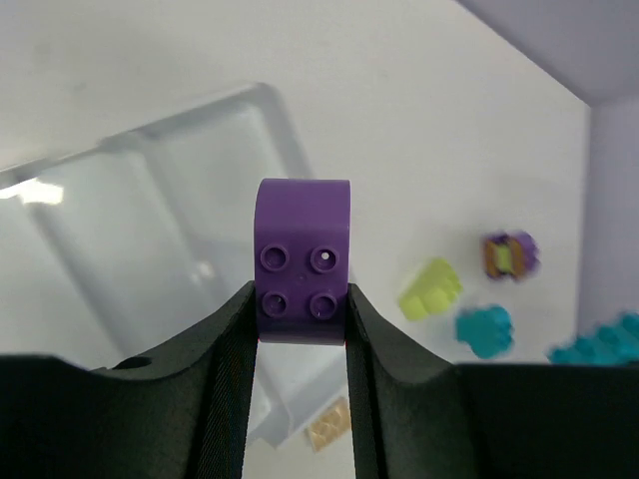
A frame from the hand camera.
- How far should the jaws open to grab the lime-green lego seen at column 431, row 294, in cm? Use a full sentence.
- The lime-green lego seen at column 431, row 294 is roughly 4.7 cm across.
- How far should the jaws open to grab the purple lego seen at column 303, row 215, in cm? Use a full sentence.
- The purple lego seen at column 303, row 215 is roughly 3.1 cm across.
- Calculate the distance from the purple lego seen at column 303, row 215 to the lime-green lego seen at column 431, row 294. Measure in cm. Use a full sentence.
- The lime-green lego seen at column 431, row 294 lies at a distance from the purple lego seen at column 303, row 215 of about 33.7 cm.
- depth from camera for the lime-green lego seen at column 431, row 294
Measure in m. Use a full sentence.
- The camera sees the lime-green lego seen at column 431, row 294 at a depth of 0.433 m.
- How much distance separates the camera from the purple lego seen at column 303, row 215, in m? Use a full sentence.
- The range from the camera to the purple lego seen at column 303, row 215 is 0.129 m.
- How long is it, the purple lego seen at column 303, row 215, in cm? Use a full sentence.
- Physically, the purple lego seen at column 303, row 215 is about 5.7 cm in length.
